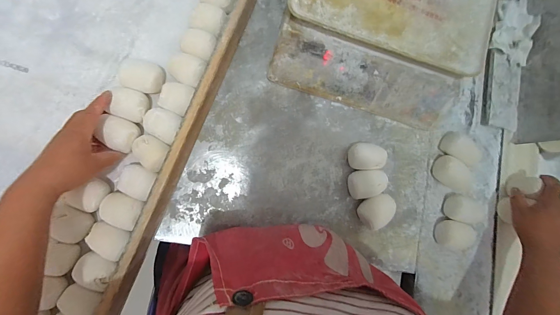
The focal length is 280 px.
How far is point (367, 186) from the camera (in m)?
0.47
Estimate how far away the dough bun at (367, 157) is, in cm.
50.0
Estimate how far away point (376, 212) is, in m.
0.48
